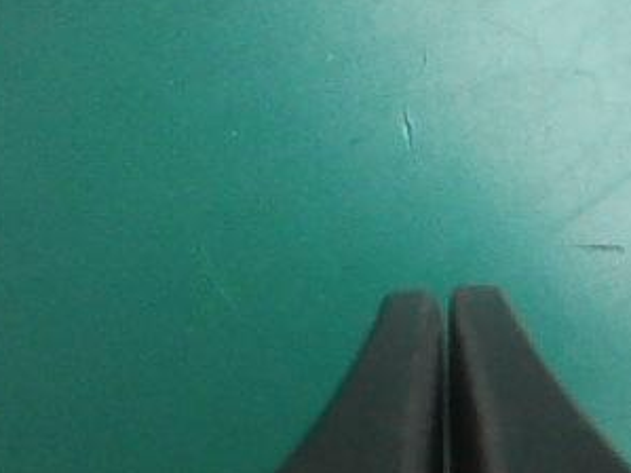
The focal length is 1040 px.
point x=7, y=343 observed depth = 0.244 m
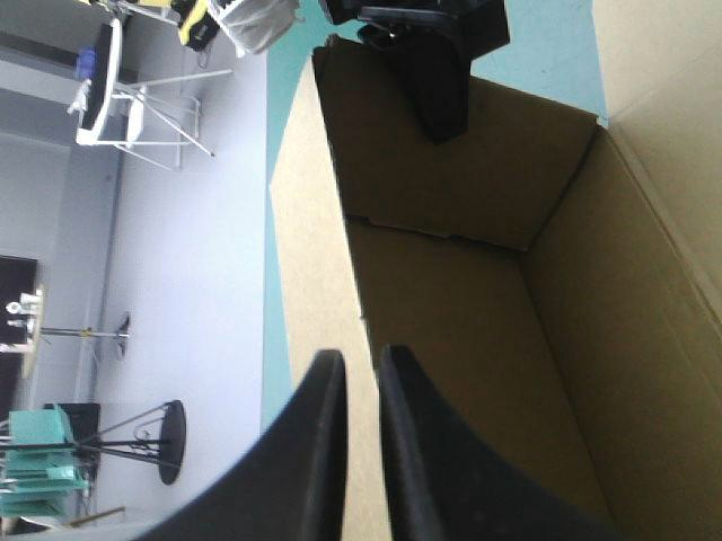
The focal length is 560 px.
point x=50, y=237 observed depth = 3.721 m
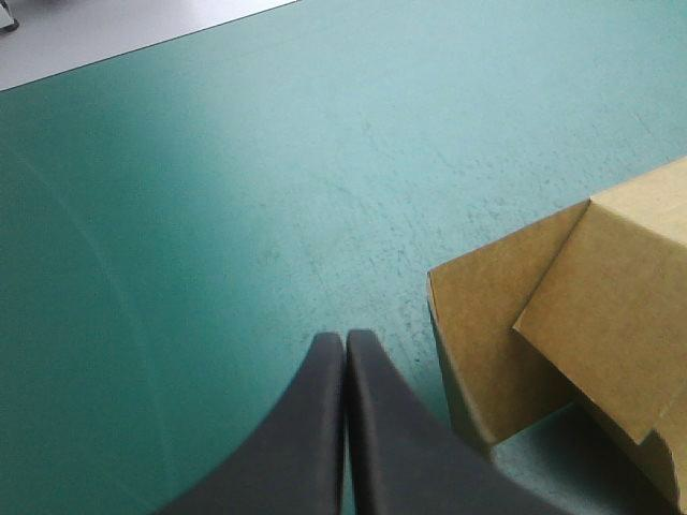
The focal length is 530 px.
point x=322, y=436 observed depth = 0.076 m
